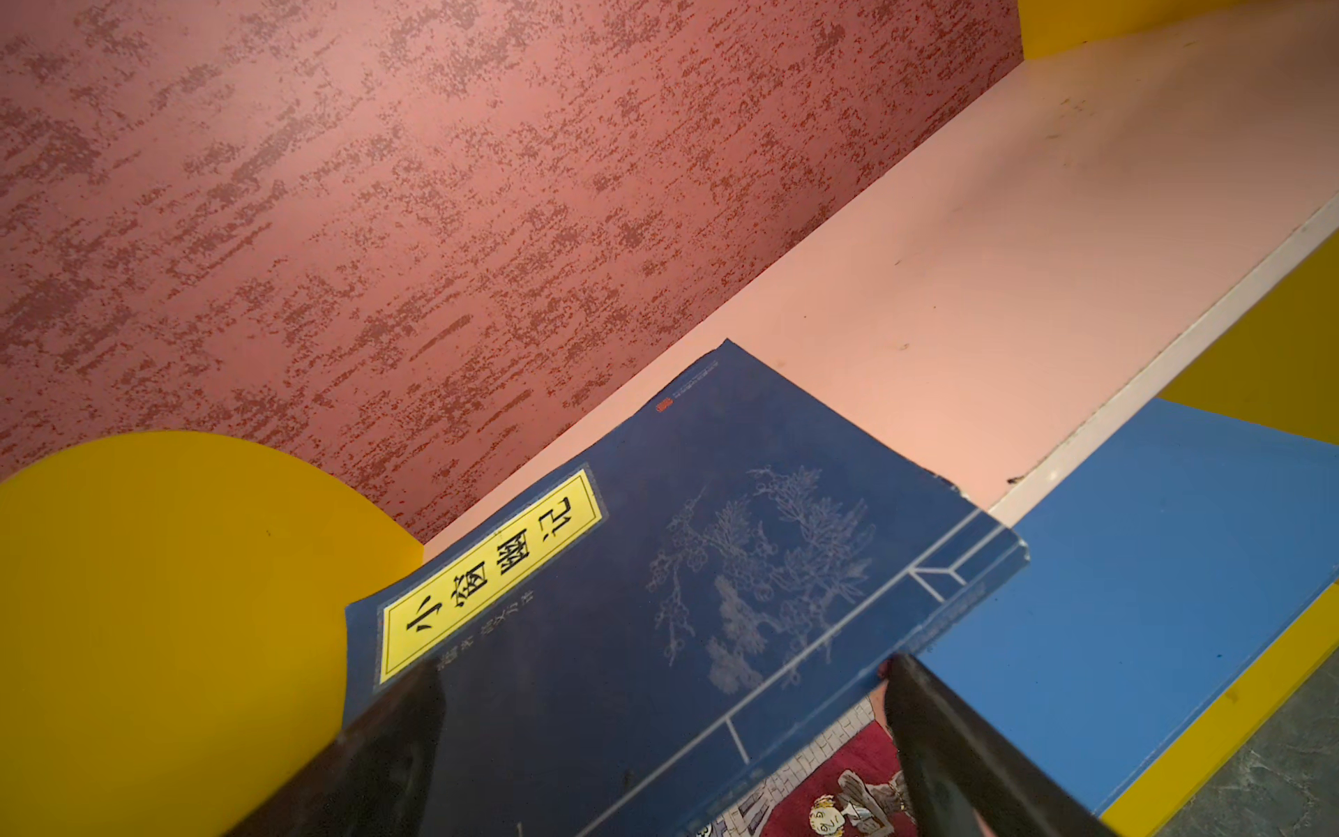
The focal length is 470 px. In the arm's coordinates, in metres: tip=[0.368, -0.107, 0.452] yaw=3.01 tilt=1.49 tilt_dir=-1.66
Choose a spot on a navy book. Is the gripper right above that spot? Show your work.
Navy book: pixel (681, 602)
Where the gripper would land: (698, 726)
Offset right in the picture ≈ -0.001 m
Offset up in the picture ≈ 0.028 m
Picture right, in the arm's axes = (cos(yaw), sin(yaw)) = (cos(3.01), sin(3.01)) = (-0.991, 0.131)
Picture up, in the arm's axes = (-sin(yaw), cos(yaw)) = (-0.131, -0.991)
Move = offset right × picture right + offset up × picture up = -0.001 × (-0.991, 0.131) + 0.028 × (-0.131, -0.991) = (-0.003, -0.028) m
New position = tip + move = (0.368, -0.107) + (-0.003, -0.028) = (0.365, -0.135) m
Distance to move = √((-0.003)² + (-0.028)²) = 0.028 m
Lined up (within 0.02 m)? 0.028 ≥ 0.02, so no
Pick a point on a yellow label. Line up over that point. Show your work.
Yellow label: pixel (471, 582)
Where the gripper would land: (698, 726)
Offset right in the picture ≈ -0.083 m
Offset up in the picture ≈ 0.066 m
Picture right, in the arm's axes = (cos(yaw), sin(yaw)) = (cos(3.01), sin(3.01)) = (-0.991, 0.131)
Picture up, in the arm's axes = (-sin(yaw), cos(yaw)) = (-0.131, -0.991)
Move = offset right × picture right + offset up × picture up = -0.083 × (-0.991, 0.131) + 0.066 × (-0.131, -0.991) = (0.074, -0.076) m
New position = tip + move = (0.368, -0.107) + (0.074, -0.076) = (0.442, -0.183) m
Distance to move = √(0.074² + (-0.076)²) = 0.106 m
Lined up already (within 0.02 m)? 0.106 ≥ 0.02, so no
